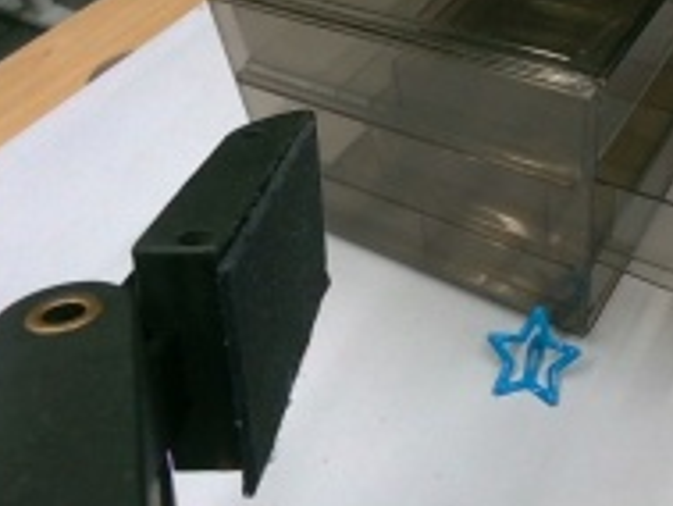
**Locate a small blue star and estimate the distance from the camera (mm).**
x=532, y=358, 255 millimeters

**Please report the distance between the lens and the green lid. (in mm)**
No green lid visible

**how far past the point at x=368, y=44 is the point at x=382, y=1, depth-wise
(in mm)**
74

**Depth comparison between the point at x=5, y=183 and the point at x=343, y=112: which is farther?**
point at x=5, y=183

